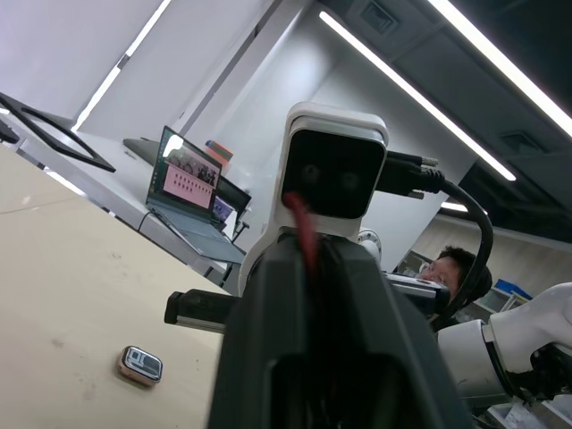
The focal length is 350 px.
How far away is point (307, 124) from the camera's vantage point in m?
0.140

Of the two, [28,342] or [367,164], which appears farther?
[28,342]

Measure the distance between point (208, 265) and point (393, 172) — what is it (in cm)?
79.8

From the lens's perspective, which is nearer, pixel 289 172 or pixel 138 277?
pixel 289 172

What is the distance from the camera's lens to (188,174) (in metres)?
1.103

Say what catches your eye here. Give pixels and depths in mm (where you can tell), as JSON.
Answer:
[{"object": "open laptop", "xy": [192, 206], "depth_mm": 1113}, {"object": "person", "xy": [450, 273]}]

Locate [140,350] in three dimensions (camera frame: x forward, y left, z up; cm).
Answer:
(33.2, 13.8, -12.7)

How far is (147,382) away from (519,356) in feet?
1.005

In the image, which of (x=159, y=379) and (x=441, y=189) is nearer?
(x=441, y=189)

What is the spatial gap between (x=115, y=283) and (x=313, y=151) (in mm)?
384

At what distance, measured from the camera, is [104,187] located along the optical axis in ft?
2.957

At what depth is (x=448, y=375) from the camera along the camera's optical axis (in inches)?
2.23

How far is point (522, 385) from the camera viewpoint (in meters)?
0.267

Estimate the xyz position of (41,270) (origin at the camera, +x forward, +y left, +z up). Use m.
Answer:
(0.361, 0.252, -0.056)

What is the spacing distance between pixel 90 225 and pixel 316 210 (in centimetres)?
50.0

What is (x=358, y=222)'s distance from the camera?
162mm

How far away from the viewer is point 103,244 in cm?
51.5

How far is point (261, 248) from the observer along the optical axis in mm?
165
